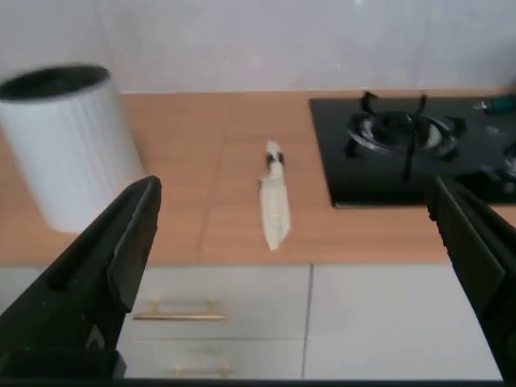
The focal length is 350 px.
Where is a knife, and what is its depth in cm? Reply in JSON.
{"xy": [272, 183], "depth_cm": 55.7}
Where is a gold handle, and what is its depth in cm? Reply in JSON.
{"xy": [212, 315], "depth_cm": 53.8}
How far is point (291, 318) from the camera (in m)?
0.573
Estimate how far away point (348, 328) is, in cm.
59.3
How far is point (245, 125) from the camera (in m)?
0.759
